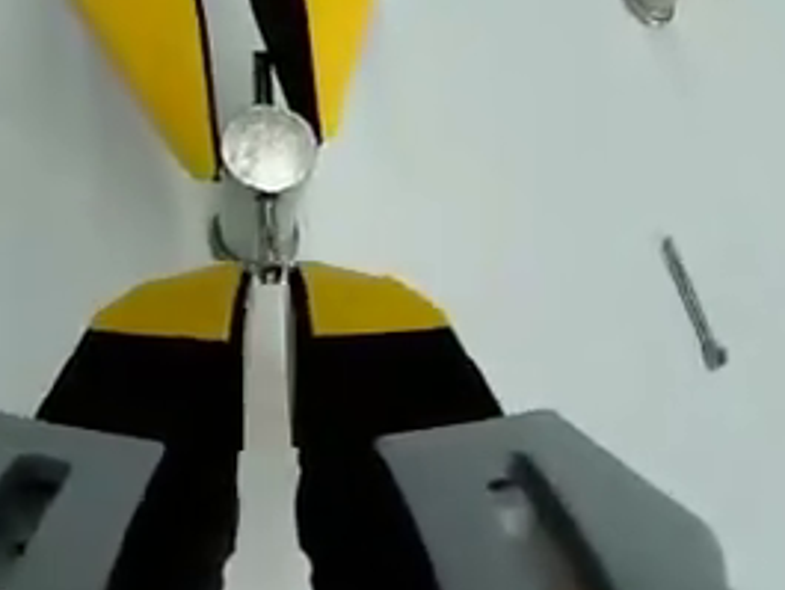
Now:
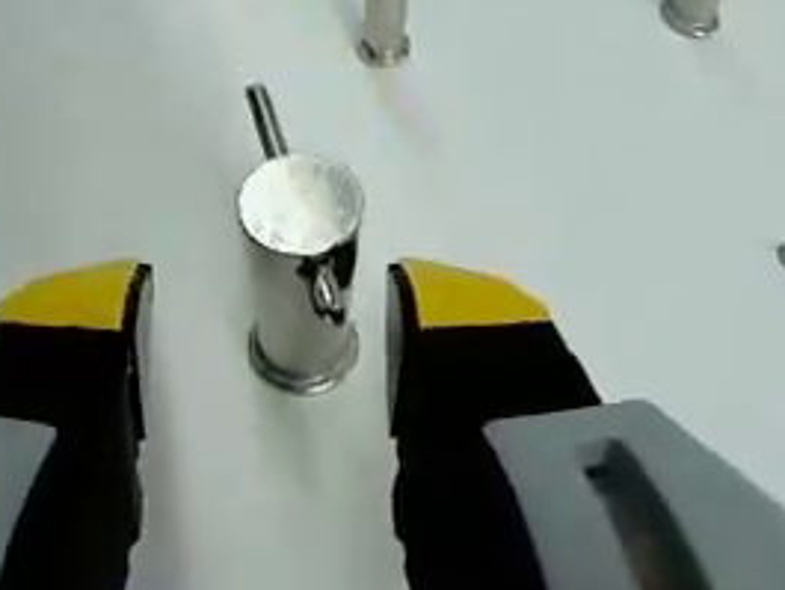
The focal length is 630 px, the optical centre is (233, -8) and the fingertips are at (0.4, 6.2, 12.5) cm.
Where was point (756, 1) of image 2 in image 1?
[719, 1]
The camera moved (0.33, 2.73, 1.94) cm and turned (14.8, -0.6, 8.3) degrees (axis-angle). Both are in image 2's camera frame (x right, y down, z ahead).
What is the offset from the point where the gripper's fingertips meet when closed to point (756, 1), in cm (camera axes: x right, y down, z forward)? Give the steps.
Same point in image 1: (719, 1)
Lens distortion: too large to triangulate
Depth by eye ~ 20.7 cm
Right of the camera ~ 23.1 cm
Down from the camera ~ 0.4 cm
Offset = (right, down, depth) - fingertips = (23.1, 0.4, 20.7) - (0.4, 6.2, 12.5) = (22.7, -5.8, 8.2) cm
Between the fingers? no
